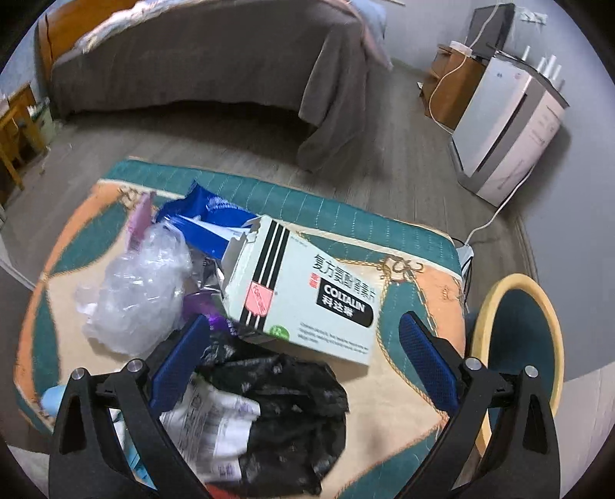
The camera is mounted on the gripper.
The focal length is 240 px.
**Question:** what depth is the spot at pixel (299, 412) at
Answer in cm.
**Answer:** 11.9

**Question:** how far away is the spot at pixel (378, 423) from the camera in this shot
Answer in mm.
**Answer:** 157

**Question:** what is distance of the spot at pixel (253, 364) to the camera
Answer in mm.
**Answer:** 125

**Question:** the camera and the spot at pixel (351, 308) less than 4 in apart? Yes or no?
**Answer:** no

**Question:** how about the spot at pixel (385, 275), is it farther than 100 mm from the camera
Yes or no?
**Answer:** yes

